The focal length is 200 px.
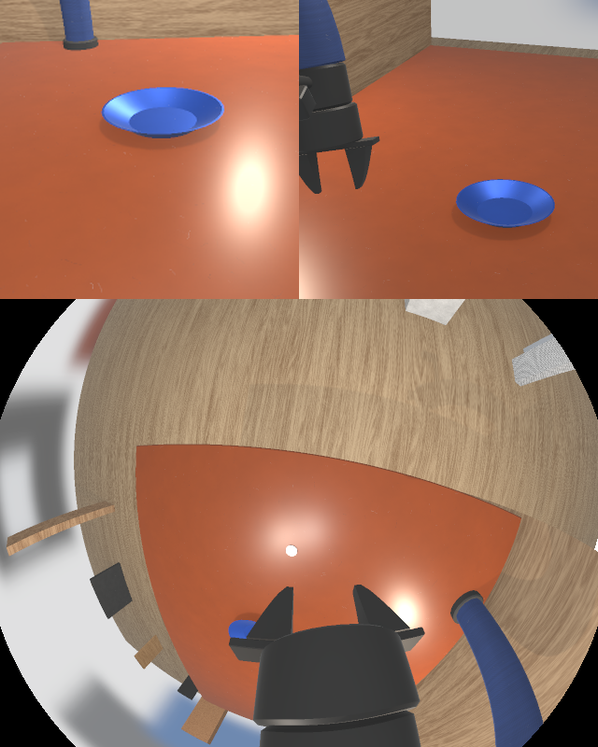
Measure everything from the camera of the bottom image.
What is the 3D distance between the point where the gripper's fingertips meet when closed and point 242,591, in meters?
0.34

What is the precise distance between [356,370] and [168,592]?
1.37 m

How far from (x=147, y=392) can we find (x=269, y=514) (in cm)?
193.4

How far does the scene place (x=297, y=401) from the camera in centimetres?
97.2

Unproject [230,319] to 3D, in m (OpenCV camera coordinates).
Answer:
(-0.511, -1.512, 0.833)

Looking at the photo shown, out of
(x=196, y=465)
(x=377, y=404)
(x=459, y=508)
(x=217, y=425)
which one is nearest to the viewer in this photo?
(x=459, y=508)

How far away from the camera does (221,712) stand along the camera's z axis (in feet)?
4.43

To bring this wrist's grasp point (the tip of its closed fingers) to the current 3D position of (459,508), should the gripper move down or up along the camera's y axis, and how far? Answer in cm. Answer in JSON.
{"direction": "up", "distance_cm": 7.7}

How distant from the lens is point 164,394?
110.7 centimetres

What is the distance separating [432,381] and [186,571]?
1478 millimetres

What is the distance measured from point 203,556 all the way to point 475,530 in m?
0.60

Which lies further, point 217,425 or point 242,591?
point 217,425

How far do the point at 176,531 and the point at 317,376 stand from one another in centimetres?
106.2

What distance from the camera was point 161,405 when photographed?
114.1cm

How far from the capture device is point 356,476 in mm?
306

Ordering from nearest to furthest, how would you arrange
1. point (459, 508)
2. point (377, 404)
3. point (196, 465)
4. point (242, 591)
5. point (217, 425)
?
1. point (459, 508)
2. point (196, 465)
3. point (242, 591)
4. point (377, 404)
5. point (217, 425)

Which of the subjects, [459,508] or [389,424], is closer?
[459,508]

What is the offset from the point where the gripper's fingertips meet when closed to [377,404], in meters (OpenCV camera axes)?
(0.409, -0.697, 0.745)

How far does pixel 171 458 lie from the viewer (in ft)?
1.22

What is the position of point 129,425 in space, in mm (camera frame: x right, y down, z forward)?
(-1683, -969, 1263)

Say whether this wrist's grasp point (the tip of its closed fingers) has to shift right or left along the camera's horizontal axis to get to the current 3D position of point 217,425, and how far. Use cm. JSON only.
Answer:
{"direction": "left", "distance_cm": 55.5}

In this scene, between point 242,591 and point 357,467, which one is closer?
point 357,467

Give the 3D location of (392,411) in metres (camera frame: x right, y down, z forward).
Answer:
(0.516, -0.613, 0.876)

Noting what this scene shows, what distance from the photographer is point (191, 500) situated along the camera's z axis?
38.9 centimetres

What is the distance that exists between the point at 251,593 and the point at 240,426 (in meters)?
1.04

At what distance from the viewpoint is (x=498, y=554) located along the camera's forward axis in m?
0.27

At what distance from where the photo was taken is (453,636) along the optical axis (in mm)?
350
